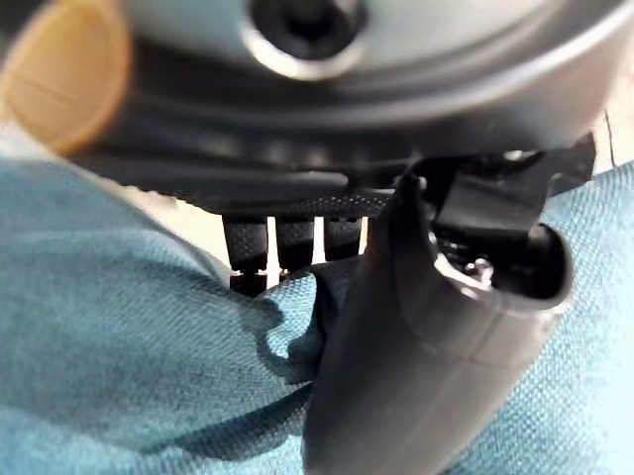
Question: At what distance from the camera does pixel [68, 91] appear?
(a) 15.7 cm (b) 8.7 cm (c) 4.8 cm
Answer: (c)

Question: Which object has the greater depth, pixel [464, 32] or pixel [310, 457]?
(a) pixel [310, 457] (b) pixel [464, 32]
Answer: (a)

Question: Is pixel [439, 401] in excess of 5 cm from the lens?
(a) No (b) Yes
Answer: (b)

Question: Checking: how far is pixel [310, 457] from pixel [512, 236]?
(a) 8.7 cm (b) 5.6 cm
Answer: (a)

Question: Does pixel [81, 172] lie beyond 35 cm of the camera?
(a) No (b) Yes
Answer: (a)

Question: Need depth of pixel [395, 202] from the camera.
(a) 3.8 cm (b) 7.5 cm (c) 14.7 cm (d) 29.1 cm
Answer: (b)

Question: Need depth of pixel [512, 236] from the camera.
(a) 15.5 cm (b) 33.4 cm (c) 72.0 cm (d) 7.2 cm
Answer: (d)

